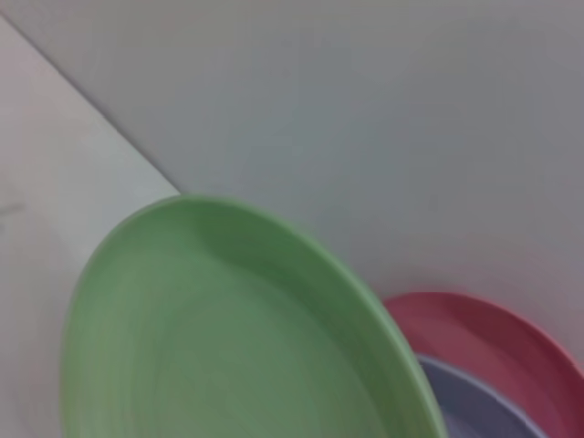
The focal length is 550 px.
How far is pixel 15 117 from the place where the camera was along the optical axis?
57.9 centimetres

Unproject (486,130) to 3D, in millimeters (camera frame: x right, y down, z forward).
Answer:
(130, -62, 384)

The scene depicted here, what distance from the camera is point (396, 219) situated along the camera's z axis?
1.474 ft

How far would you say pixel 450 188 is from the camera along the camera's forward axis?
41.3cm

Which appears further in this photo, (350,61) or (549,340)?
(350,61)

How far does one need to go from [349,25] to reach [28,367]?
34.3 cm

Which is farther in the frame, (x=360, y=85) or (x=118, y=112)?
(x=118, y=112)

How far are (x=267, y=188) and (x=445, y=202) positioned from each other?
0.573 ft

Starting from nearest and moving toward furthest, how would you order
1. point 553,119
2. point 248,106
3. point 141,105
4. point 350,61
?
point 553,119
point 350,61
point 248,106
point 141,105

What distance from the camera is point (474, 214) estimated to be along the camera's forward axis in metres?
0.410

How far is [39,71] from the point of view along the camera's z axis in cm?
64.9

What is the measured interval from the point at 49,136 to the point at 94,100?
81mm

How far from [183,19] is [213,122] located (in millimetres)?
95

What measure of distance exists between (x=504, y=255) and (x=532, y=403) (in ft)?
0.338

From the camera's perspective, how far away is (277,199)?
1.705 ft

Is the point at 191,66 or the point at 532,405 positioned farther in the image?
the point at 191,66

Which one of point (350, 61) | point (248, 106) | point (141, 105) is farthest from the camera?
point (141, 105)

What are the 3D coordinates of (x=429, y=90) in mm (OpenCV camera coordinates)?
(94, -92, 396)

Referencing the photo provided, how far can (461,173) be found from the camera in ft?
1.328

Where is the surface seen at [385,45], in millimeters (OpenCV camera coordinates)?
(63, -127, 403)

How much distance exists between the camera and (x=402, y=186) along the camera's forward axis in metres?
0.435

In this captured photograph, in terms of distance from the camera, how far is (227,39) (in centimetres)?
48.7

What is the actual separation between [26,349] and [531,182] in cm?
38.0
